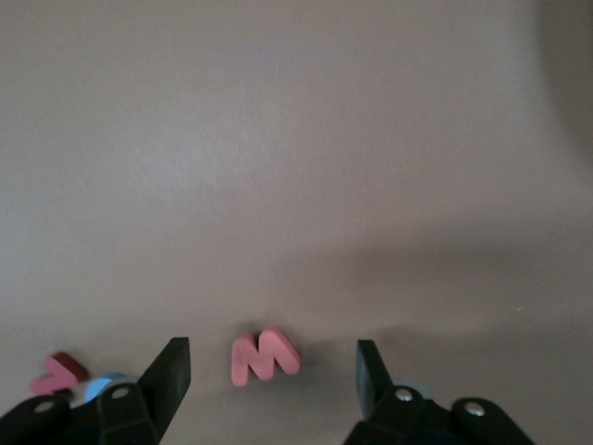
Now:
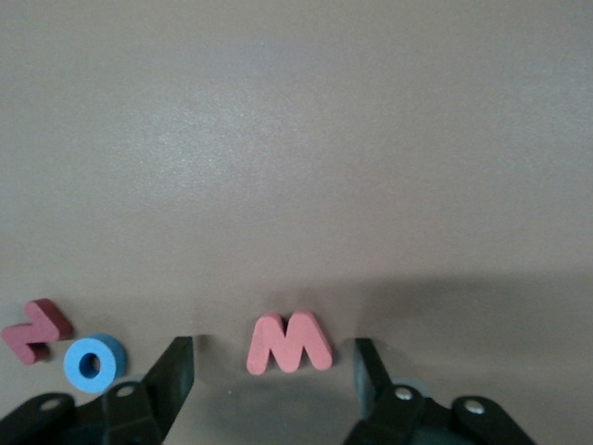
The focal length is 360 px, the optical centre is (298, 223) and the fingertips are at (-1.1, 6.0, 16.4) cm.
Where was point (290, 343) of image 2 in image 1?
[263, 356]
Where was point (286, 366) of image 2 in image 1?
[263, 376]
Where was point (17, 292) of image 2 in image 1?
[36, 350]
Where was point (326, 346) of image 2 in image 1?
[293, 354]
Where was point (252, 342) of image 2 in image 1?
[232, 360]
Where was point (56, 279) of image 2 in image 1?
[66, 332]
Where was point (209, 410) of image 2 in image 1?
[210, 419]
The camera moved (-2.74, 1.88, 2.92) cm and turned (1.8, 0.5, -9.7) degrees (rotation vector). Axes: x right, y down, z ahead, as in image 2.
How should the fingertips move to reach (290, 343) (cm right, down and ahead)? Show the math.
Same point in image 1: (263, 356)
Lens distortion: small
Corrected for the turn = (263, 356) rotated by (-1.8, -0.5, 9.7) degrees = (236, 361)
Disparity in x = 236 - 290 = -54 px
Pixels from centre = 236 - 298 = -62 px
Depth = (focal length * move right - pixels from centre * move ahead) / disparity = (360 * (-2.74) - (-62) * 2.92) / (-54) = (-986.4 - (-181.04)) / (-54) = -805.36 / (-54) = 14.9 cm
Right of the camera = (x - centre x) * depth / focal length = (290 - 298) * 14.9 / 360 = -0.3 cm
Down from the camera = (y - centre y) * depth / focal length = (343 - 223) * 14.9 / 360 = 5.0 cm
Offset = (right, down, depth) - fingertips = (-0.3, 5.0, 14.9) - (-1.1, 6.0, 16.4) = (0.8, -1.0, -1.5) cm
Between the fingers? maybe
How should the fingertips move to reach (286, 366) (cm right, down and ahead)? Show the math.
Same point in image 1: (263, 376)
Lens distortion: small
Corrected for the turn = (263, 376) rotated by (-1.8, -0.5, 9.7) degrees = (233, 381)
Disparity in x = 233 - 286 = -53 px
Pixels from centre = 233 - 298 = -65 px
Depth = (focal length * move right - pixels from centre * move ahead) / disparity = (360 * (-2.74) - (-65) * 2.92) / (-53) = (-986.4 - (-189.8)) / (-53) = -796.6 / (-53) = 15.0 cm
Right of the camera = (x - centre x) * depth / focal length = (286 - 298) * 15.0 / 360 = -0.5 cm
Down from the camera = (y - centre y) * depth / focal length = (366 - 223) * 15.0 / 360 = 6.0 cm
Offset = (right, down, depth) - fingertips = (-0.5, 6.0, 15.0) - (-1.1, 6.0, 16.4) = (0.6, 0.0, -1.4) cm
Between the fingers? yes
